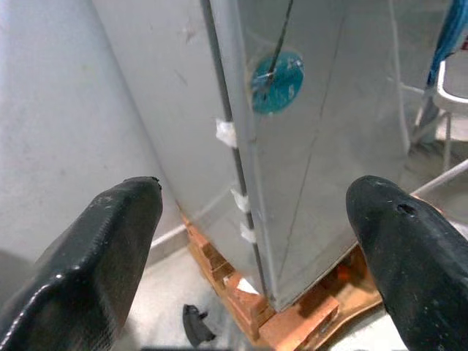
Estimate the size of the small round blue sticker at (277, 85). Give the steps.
True span ≈ 5.5 cm
Opposite edges: (277, 61), (277, 112)
Span in the image = 112 − 61 = 51 px
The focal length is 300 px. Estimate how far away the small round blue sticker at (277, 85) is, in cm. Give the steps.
Depth = focal length × true span / span in the image = 300 × 5.5 / 51 = 32.4 cm
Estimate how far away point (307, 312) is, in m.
0.745
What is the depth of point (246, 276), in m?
0.653
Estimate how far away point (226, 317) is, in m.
0.831
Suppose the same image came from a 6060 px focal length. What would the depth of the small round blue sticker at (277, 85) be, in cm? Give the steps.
Depth = focal length × true span / span in the image = 6060 × 5.5 / 51 = 653.5 cm
